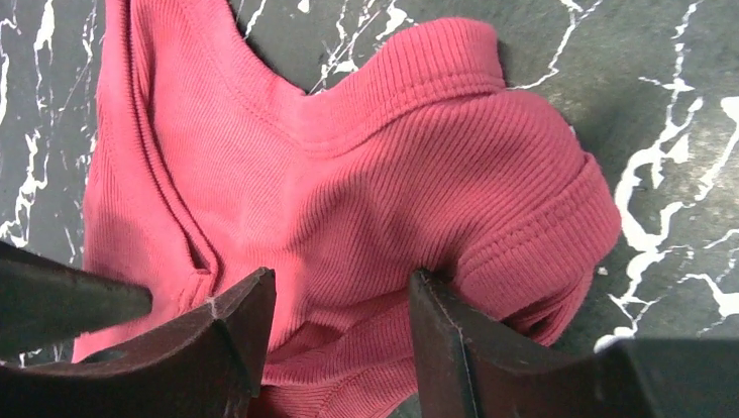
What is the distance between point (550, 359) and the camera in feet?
0.232

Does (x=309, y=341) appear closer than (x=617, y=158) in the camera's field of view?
No

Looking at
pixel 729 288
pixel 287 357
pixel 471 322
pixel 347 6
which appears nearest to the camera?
pixel 471 322

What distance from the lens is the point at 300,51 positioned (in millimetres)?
163

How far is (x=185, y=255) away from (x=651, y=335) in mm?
178

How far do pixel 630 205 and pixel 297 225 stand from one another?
10.1 centimetres

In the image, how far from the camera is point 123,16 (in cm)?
18.6

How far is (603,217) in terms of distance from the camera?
0.110 meters

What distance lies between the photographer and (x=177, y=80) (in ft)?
0.609

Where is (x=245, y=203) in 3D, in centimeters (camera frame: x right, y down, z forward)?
(-5.0, -0.2, 17.5)

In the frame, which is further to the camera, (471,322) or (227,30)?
(227,30)

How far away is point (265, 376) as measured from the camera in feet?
0.535

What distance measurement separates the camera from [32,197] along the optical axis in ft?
0.874

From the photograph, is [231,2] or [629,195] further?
[231,2]

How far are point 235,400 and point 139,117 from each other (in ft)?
0.483

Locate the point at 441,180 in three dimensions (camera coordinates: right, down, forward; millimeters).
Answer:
(20, -8, 125)

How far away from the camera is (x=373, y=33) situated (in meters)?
0.149

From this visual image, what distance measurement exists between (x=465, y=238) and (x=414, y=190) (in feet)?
0.067

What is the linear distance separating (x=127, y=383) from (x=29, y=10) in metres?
0.275

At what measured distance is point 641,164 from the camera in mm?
119

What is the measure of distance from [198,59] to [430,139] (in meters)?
0.111

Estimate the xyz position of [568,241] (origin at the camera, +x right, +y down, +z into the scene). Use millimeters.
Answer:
(51, 8, 112)

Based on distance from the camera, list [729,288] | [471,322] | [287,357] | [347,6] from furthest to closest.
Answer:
[287,357] → [347,6] → [729,288] → [471,322]
